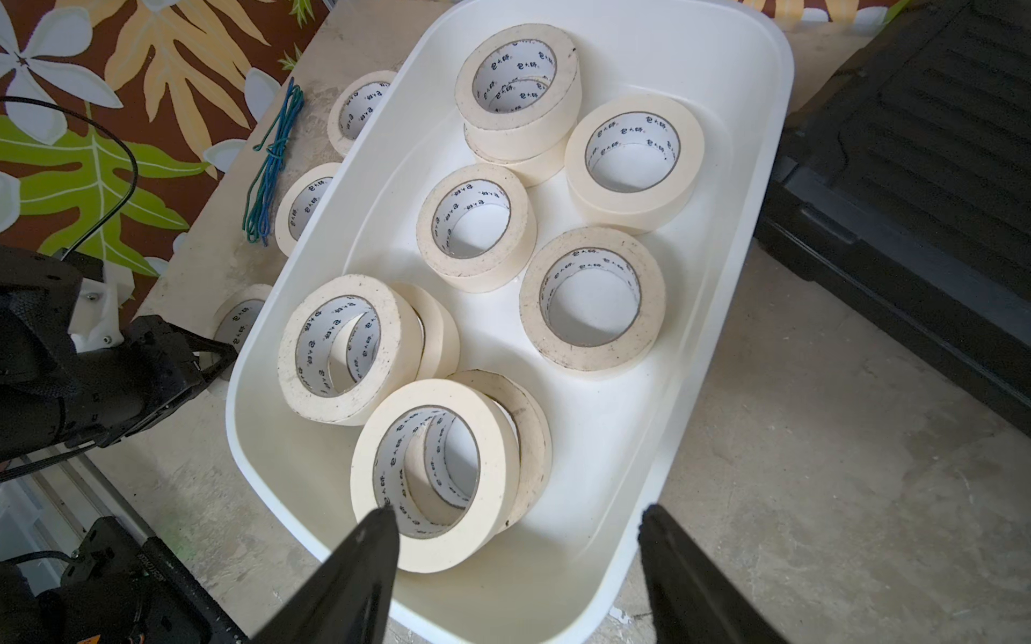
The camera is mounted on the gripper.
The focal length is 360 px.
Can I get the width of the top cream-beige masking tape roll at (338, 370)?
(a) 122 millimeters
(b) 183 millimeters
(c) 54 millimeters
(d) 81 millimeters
a
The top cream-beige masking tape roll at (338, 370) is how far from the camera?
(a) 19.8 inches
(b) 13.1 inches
b
